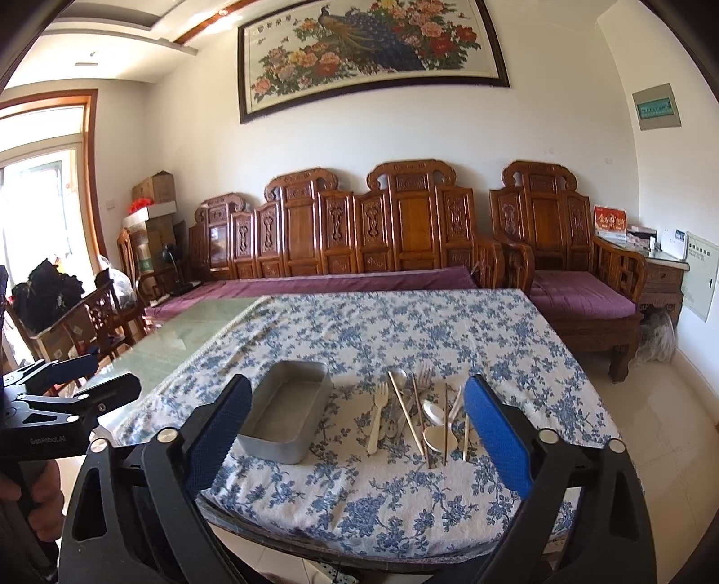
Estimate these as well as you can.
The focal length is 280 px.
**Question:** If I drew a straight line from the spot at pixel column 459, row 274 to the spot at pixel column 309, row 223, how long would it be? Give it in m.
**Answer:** 0.95 m

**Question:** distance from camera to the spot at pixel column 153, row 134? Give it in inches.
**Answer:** 68 in

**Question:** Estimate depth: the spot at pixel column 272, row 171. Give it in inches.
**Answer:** 66 in

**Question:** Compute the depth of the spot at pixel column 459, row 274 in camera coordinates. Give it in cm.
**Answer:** 138 cm

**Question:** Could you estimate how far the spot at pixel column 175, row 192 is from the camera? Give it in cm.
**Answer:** 191 cm

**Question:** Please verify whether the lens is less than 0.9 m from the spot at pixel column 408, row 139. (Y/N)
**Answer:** N

